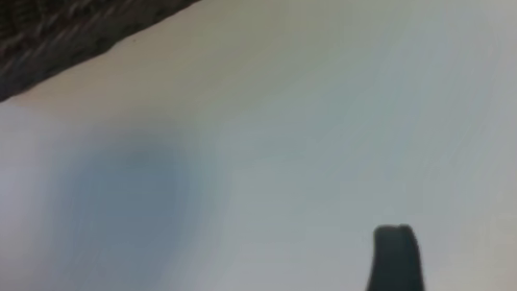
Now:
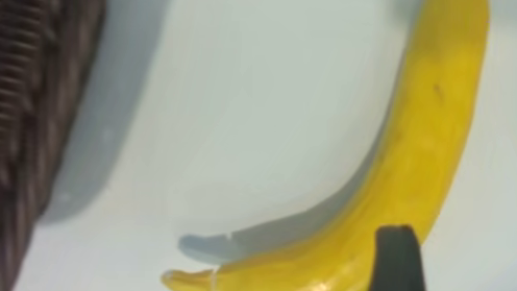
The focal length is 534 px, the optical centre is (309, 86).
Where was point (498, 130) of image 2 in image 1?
out of view
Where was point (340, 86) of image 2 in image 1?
out of view
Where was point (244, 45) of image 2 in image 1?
out of view
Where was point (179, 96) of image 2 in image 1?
out of view
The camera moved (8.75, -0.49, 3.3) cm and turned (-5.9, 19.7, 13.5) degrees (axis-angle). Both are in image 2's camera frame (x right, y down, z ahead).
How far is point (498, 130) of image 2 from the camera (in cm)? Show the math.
Match in image 1: out of view, so can't triangulate
Depth by eye ≈ 28.2 cm
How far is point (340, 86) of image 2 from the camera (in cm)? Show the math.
Match in image 1: out of view, so can't triangulate
Depth by eye ≈ 28.8 cm
